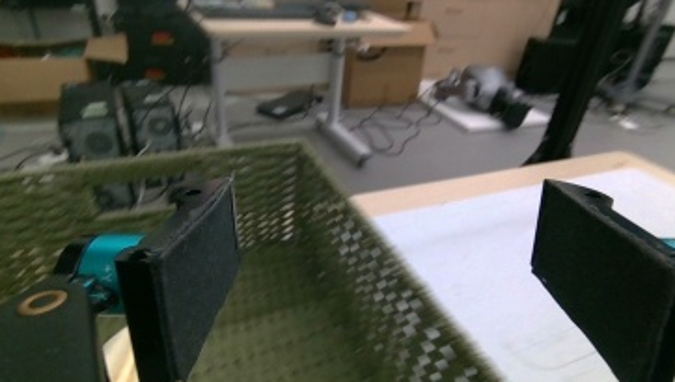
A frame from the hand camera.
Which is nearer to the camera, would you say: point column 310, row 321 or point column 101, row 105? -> Point column 310, row 321 is closest.
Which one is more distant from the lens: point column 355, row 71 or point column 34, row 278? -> Point column 355, row 71 is deeper.
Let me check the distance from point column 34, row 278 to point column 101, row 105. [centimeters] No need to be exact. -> My estimate is 127 centimetres.
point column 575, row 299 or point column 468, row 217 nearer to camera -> Point column 575, row 299 is nearer.
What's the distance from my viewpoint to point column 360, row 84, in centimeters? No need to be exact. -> Estimated at 249 centimetres.
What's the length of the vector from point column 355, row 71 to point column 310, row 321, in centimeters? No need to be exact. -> roughly 225 centimetres
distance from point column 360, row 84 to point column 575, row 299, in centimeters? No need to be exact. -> It comes to 250 centimetres.
